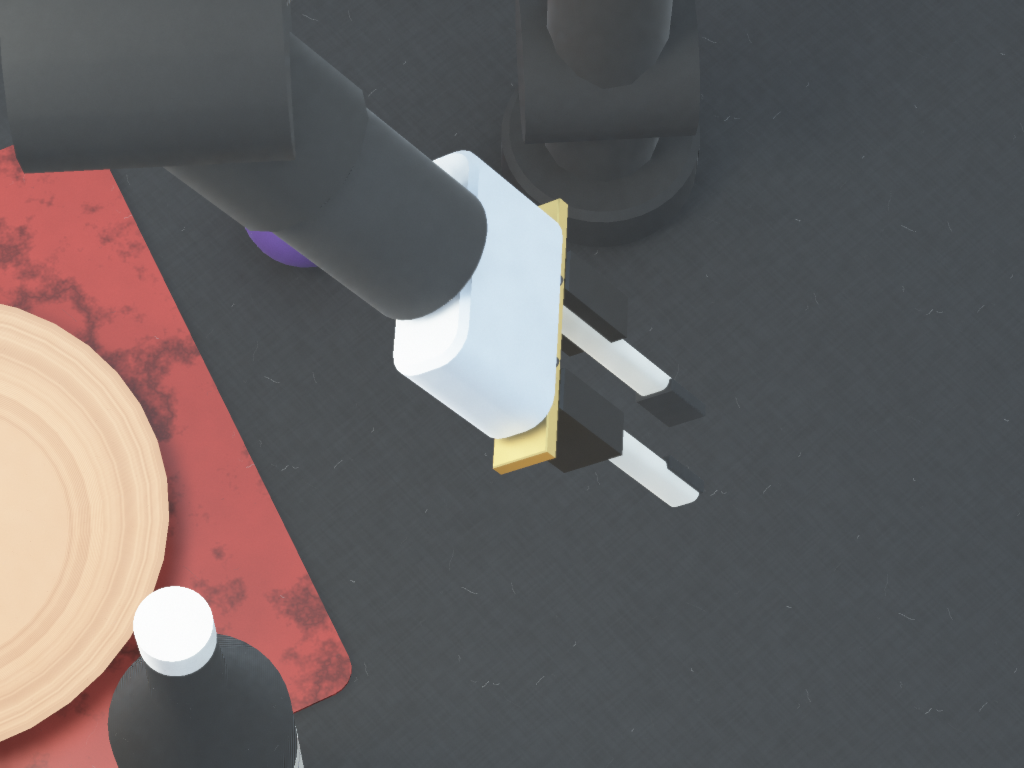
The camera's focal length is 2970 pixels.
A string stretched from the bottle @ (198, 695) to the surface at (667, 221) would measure 0.5 meters.
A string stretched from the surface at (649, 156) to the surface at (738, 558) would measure 0.2 meters.
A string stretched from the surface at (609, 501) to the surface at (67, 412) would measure 0.3 meters.
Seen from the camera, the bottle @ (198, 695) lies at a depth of 1.2 meters.
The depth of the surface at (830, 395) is 1.5 meters.
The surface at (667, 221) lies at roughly 1.5 meters from the camera.
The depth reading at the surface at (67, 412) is 1.5 meters.
